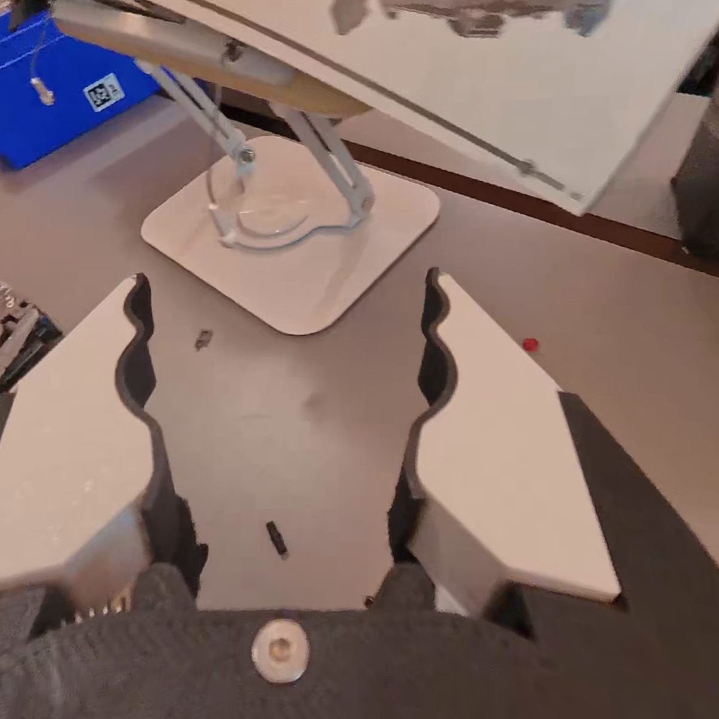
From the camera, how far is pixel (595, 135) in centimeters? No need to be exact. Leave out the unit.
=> 17
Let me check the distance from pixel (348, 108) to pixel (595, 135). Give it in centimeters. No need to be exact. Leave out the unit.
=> 9
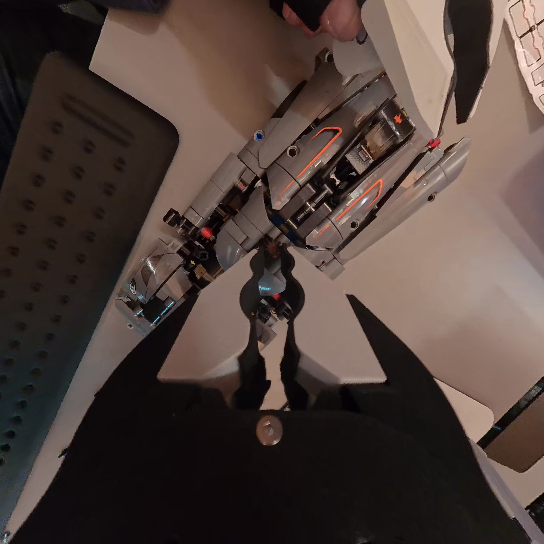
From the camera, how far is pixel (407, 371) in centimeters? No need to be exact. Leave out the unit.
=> 7
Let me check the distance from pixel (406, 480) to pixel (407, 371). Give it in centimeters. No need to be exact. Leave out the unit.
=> 3
